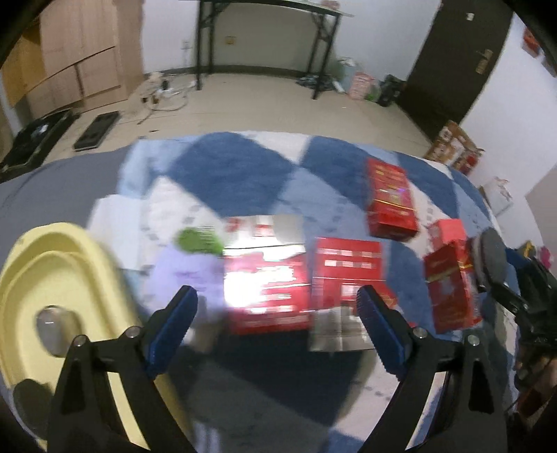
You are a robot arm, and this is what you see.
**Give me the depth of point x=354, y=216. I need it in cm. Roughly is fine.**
20

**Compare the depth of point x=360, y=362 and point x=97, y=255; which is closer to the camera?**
point x=97, y=255

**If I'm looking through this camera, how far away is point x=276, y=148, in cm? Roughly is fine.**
23

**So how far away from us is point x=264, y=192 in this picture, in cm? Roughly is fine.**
20

